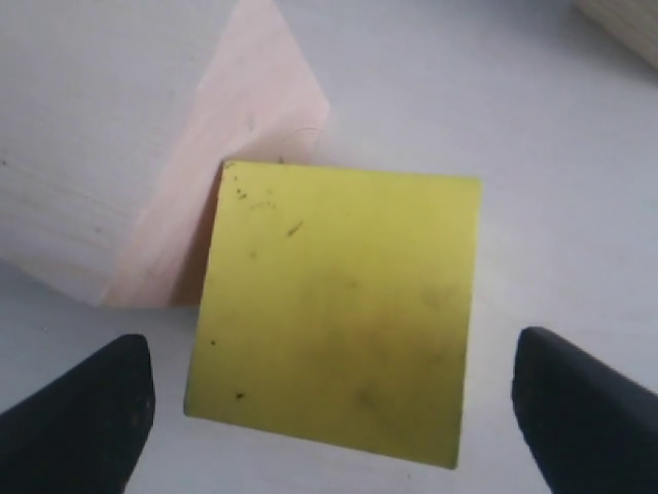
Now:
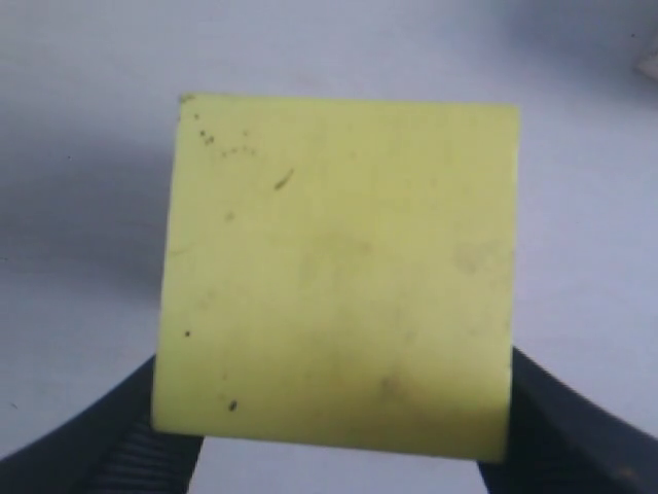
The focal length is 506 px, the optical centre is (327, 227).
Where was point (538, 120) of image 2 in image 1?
[450, 39]
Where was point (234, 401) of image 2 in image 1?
moved
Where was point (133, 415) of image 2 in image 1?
on the gripper
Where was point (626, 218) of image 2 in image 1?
[525, 182]
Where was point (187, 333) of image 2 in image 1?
moved
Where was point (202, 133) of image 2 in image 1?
moved
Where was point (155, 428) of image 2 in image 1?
moved
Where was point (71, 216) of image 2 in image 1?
out of view
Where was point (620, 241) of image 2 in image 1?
[509, 209]
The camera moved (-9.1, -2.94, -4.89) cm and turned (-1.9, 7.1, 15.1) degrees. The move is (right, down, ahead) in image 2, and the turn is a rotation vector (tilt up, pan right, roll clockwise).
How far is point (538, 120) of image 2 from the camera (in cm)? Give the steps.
In image 1: (450, 39)
Lens distortion: small
Corrected for the turn = (450, 39) rotated by (1.9, -7.1, -15.1) degrees = (332, 6)
Shift in x = 332 − 538 = -206 px
Pixels from centre = 332 − 327 = 5 px
Depth = (focal length × move right − pixels from centre × move ahead) ÷ shift = (506 × (-9.1) − 5 × (-4.89)) ÷ (-206) = (-4604.6 − (-24.45)) ÷ (-206) = -4580.15 ÷ (-206) = 22.2 cm
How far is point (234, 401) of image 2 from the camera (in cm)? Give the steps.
In image 1: it moved, so can't triangulate
Depth ≈ 8.2 cm
